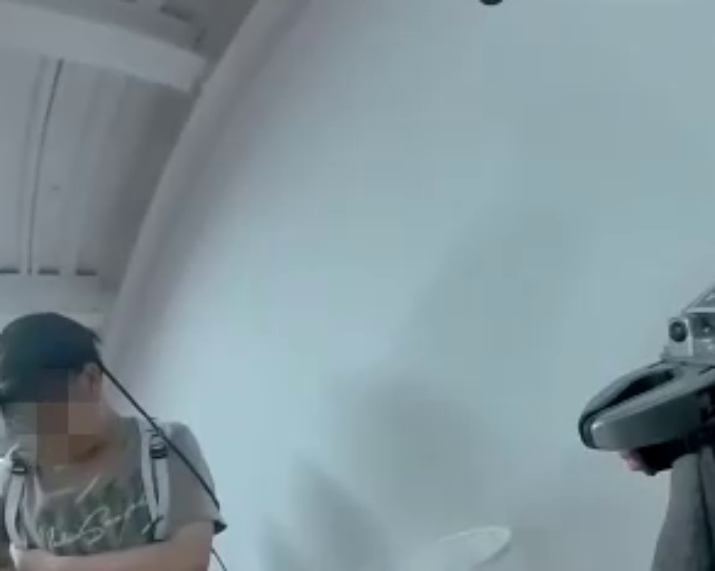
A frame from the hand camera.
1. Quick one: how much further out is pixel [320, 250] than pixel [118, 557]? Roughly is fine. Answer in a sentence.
Taking pixel [118, 557] as the reference, pixel [320, 250] is farther away by 455 millimetres.
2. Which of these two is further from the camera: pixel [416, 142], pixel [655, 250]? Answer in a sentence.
Given pixel [416, 142] and pixel [655, 250], the farther one from the lens is pixel [416, 142].
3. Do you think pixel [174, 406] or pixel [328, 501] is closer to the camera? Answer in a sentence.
Of pixel [174, 406] and pixel [328, 501], the shallower in depth is pixel [328, 501].
